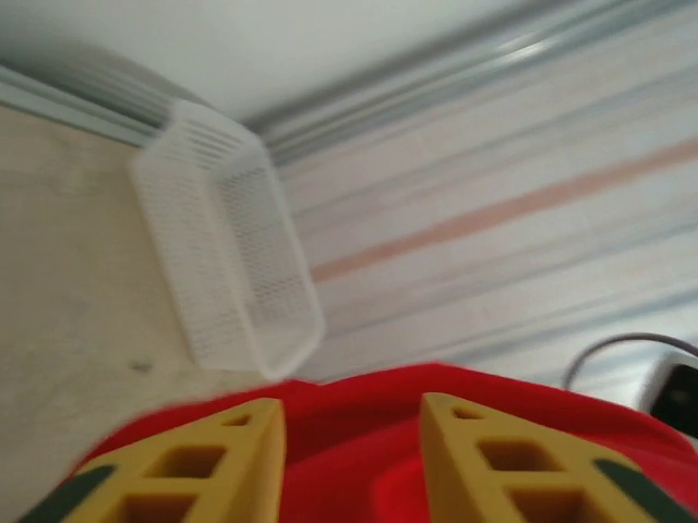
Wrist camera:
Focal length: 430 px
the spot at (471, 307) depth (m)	0.75
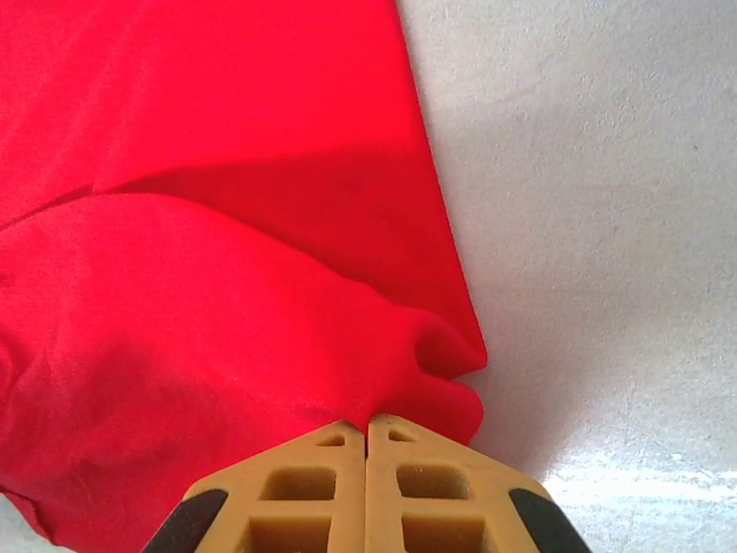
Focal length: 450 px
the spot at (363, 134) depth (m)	0.17
